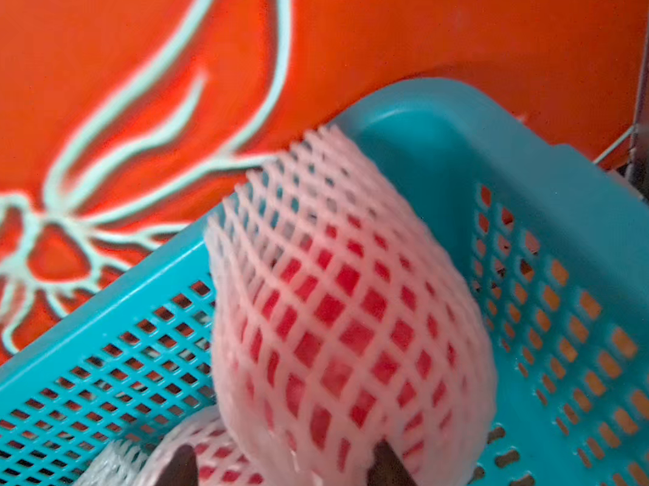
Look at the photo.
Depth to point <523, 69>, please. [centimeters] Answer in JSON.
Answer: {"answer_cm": 17.3}
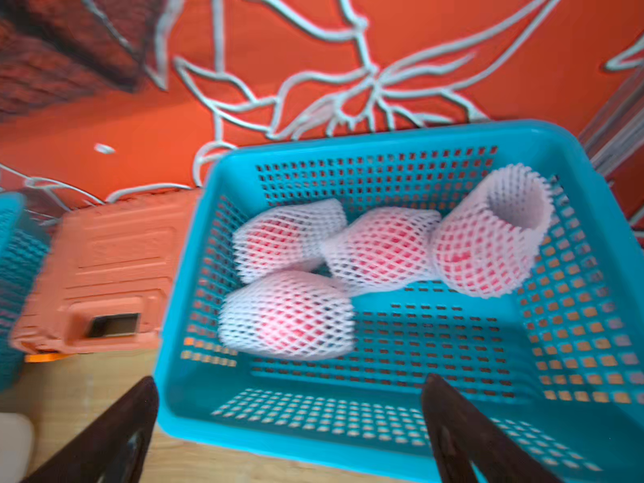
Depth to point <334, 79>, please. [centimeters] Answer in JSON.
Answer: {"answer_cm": 26.3}
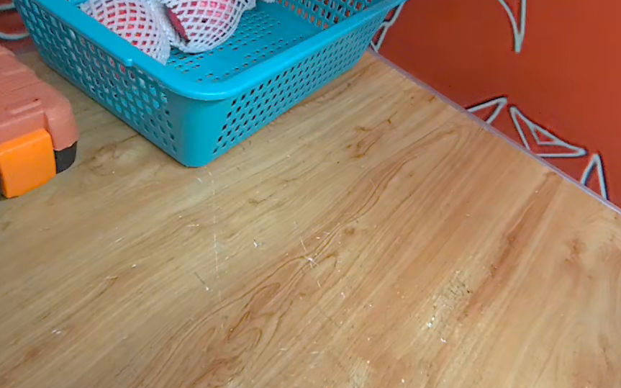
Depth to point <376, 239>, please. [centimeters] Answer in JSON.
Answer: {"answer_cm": 40.8}
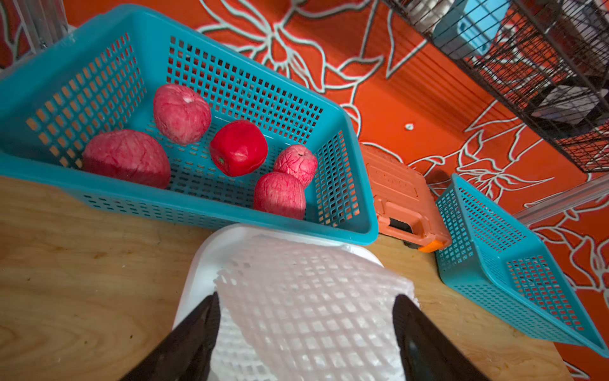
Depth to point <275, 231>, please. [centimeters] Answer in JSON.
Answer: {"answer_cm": 21.0}
